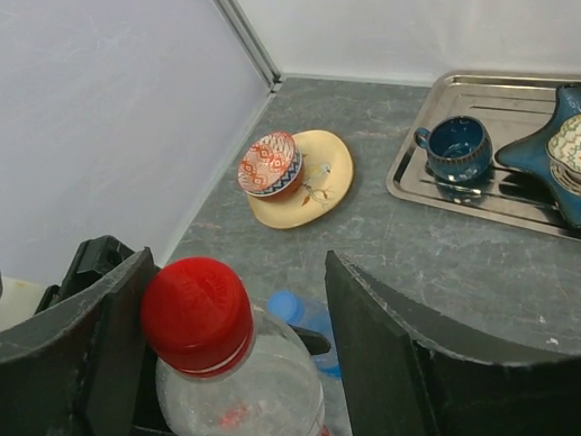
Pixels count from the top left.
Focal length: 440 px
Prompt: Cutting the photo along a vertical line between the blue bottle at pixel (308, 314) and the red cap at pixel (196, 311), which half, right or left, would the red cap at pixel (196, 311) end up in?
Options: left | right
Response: left

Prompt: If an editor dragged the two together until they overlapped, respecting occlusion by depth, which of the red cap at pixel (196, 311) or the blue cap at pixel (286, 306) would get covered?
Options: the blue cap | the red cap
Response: the blue cap

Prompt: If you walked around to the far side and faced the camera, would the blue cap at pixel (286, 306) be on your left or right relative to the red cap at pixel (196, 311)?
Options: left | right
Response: left

